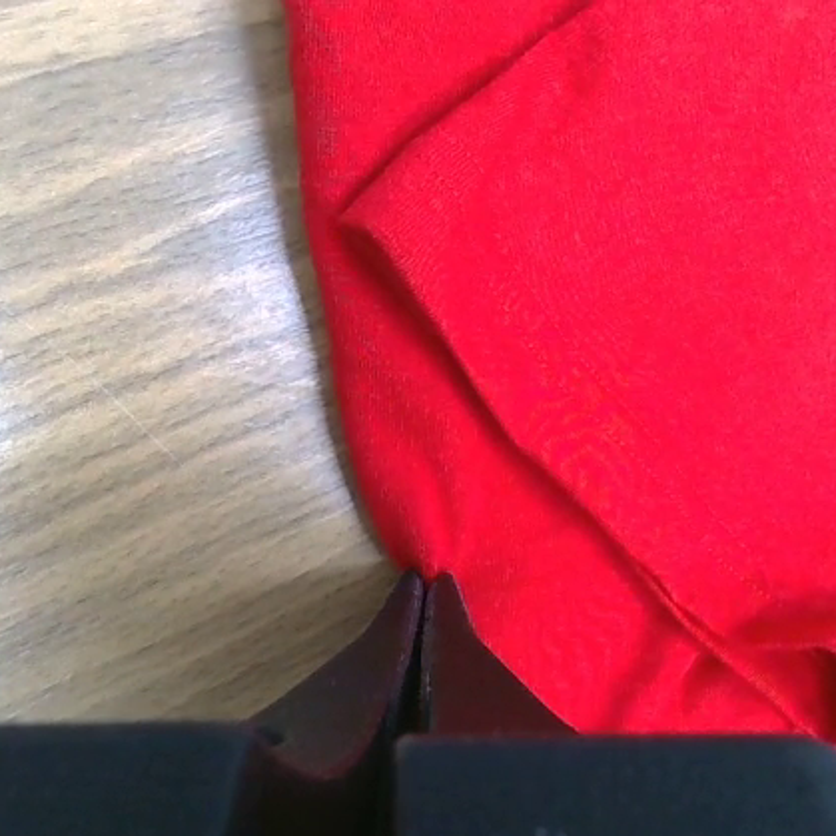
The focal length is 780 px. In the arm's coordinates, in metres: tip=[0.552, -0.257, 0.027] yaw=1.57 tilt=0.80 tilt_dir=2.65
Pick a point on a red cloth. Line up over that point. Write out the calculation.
Red cloth: at (707, 290)
Going straight down, the gripper lands at: (424, 586)
Gap right in the image ≈ 0.060 m
Gap up in the image ≈ 0.056 m
Image right, in the arm's axes = (cos(yaw), sin(yaw)) = (cos(1.57), sin(1.57)) = (0.001, 1.000)
Image up, in the arm's axes = (-sin(yaw), cos(yaw)) = (-1.000, 0.001)
Move = gap right × image right + gap up × image up = 0.060 × (0.001, 1.000) + 0.056 × (-1.000, 0.001) = (-0.056, 0.060) m
Target = tip + move = (0.552, -0.257) + (-0.056, 0.060) = (0.496, -0.197) m
Distance to move = √((-0.056)² + 0.060²) = 0.082 m
Lined up before the move (within 0.02 m)? 0.082 ≥ 0.02, so no
